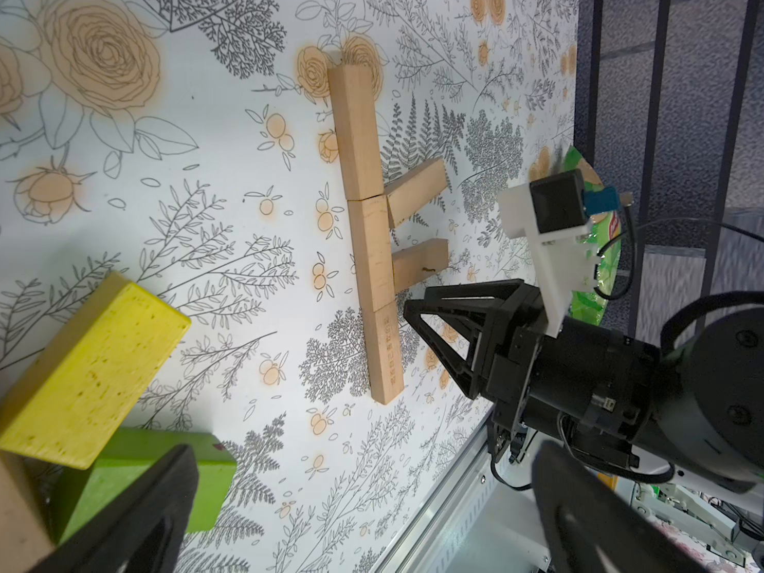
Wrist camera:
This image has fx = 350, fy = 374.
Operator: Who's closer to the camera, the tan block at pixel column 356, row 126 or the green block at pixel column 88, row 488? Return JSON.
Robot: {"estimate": "green block"}
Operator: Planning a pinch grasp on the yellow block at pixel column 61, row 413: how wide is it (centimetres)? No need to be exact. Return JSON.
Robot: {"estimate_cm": 4}
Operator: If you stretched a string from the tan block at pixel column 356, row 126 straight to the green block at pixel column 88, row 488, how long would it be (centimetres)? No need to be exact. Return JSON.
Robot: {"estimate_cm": 20}
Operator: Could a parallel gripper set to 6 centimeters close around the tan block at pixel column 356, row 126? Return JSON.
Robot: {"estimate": true}
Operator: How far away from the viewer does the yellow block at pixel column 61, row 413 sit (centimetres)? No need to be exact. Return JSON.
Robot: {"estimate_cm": 12}
